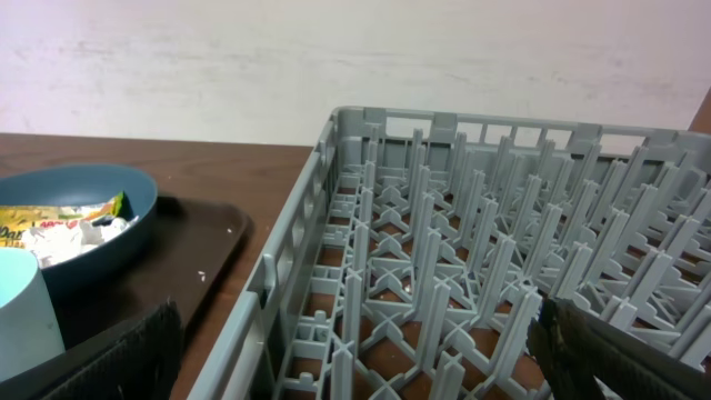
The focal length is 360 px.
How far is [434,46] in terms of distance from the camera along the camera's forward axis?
0.532 m

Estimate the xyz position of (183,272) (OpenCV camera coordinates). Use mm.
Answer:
(-161, 71, 343)

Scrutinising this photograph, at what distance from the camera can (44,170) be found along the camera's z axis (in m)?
0.398

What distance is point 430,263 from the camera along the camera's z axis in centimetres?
27.1

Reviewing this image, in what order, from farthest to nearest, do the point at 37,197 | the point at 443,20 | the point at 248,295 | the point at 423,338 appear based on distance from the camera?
the point at 443,20 → the point at 37,197 → the point at 423,338 → the point at 248,295

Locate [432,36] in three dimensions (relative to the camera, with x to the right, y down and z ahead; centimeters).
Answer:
(11.8, -23.7, 52.5)

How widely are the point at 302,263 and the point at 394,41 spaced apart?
38.4cm

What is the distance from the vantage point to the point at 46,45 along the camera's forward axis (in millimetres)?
544

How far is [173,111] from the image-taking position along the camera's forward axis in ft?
1.941

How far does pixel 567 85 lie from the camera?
0.555 meters

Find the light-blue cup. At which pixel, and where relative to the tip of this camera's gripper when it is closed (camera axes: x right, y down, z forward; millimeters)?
(21,322), offset (-193, 38, 114)

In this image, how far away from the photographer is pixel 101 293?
0.316 m

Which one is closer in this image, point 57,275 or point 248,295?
point 248,295

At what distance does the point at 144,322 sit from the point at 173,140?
23.86 inches

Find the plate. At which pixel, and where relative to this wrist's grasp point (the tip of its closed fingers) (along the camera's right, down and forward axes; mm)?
[106, 187], offset (-283, -48, 316)

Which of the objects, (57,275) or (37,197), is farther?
(37,197)

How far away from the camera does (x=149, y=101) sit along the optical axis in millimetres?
584

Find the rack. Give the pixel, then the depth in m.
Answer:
[467, 267], 0.341 m

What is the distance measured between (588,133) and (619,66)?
0.159m

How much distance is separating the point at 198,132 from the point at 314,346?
1.550ft
